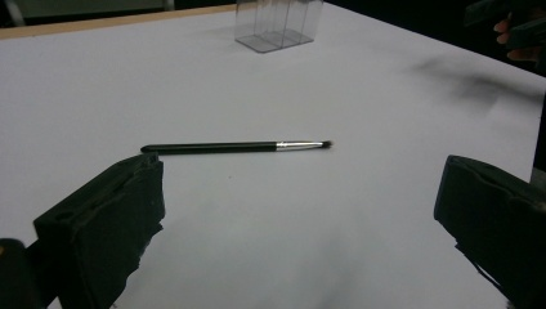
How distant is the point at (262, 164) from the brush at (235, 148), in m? roughly 0.026 metres
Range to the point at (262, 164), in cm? The point at (262, 164) sits about 22.1 centimetres away.
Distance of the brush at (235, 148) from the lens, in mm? It's 226 millimetres away.
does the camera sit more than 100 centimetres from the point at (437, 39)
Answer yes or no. no
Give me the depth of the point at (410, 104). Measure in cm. Depth: 33.8 centimetres.
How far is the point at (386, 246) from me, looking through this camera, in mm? About 180 millimetres from the camera.
